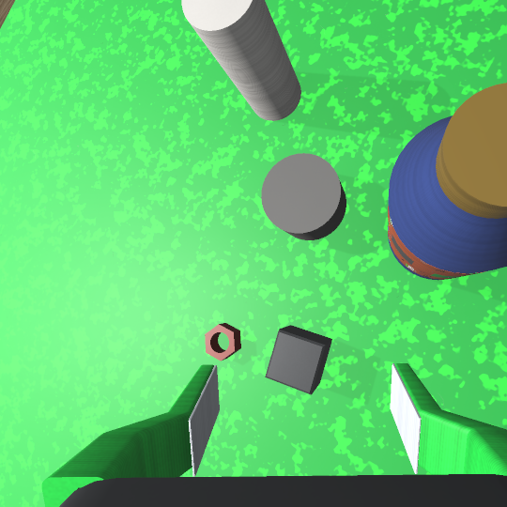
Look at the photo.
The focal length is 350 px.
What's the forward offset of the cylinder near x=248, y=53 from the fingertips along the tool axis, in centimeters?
8.1 cm
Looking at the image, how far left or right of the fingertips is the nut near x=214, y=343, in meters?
left 0.057 m
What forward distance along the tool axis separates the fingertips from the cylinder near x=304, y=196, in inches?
3.6 in
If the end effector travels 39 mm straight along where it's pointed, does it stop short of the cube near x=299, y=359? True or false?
true
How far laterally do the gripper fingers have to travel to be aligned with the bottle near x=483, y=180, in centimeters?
right 4.1 cm
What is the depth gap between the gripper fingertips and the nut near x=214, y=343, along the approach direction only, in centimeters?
10.0 cm
